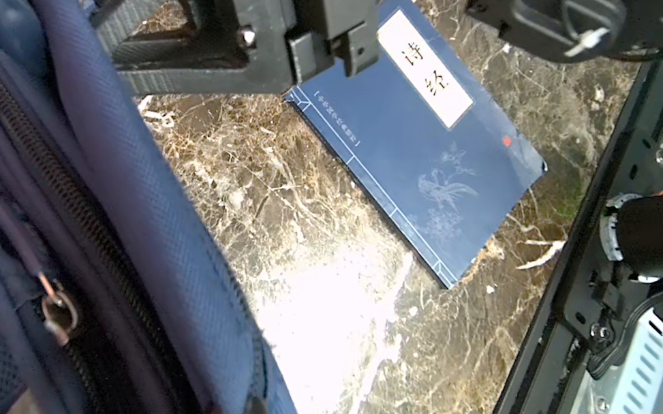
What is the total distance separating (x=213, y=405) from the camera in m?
0.080

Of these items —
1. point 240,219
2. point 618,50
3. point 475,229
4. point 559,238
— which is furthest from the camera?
point 559,238

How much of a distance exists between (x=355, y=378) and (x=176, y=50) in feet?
0.847

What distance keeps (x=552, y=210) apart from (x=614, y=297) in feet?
0.257

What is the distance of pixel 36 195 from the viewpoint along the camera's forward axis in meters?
0.106

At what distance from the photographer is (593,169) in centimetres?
47.7

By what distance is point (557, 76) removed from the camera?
0.474 m

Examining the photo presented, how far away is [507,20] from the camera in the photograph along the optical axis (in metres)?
0.196

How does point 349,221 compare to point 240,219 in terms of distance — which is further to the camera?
point 349,221

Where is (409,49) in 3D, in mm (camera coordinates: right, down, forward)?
(59, -121, 383)

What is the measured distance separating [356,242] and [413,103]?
0.114m

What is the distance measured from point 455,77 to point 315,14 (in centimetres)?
26.8

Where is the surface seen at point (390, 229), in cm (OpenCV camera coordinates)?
(4.0, 1.4, 36.9)

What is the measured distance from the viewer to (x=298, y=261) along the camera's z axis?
1.087ft

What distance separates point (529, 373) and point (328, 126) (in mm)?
241

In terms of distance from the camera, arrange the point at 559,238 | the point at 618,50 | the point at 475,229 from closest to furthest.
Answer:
1. the point at 618,50
2. the point at 475,229
3. the point at 559,238

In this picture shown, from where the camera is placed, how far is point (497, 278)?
0.411m

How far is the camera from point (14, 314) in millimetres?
105

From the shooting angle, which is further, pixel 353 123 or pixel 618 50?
pixel 353 123

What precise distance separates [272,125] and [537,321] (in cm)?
26.3

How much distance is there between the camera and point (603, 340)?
43.3cm

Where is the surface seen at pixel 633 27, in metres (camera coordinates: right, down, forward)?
(0.114, -0.067, 0.201)

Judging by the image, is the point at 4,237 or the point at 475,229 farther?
the point at 475,229
